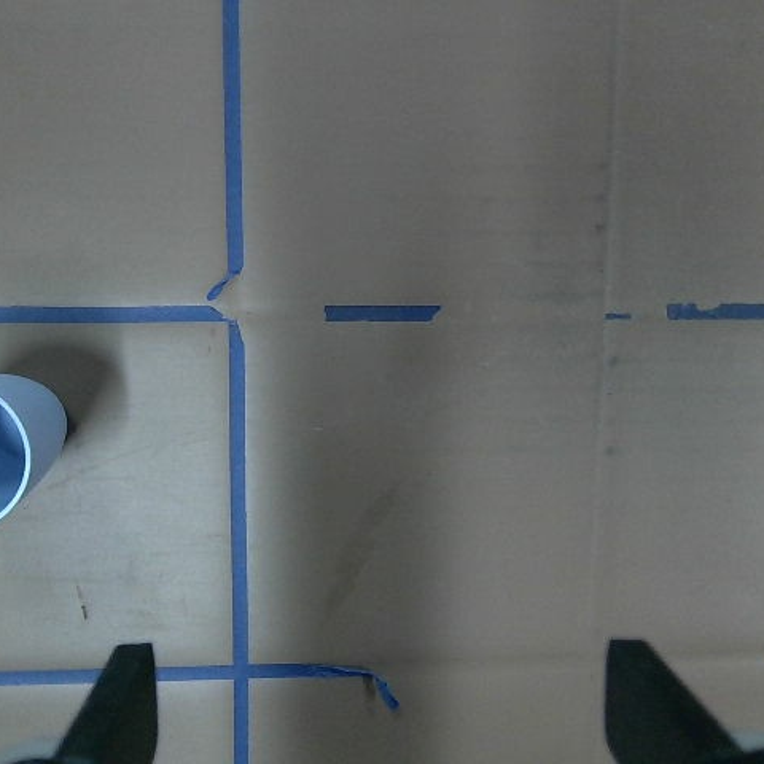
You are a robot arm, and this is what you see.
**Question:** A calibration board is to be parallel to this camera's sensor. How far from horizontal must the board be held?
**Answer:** 10°.

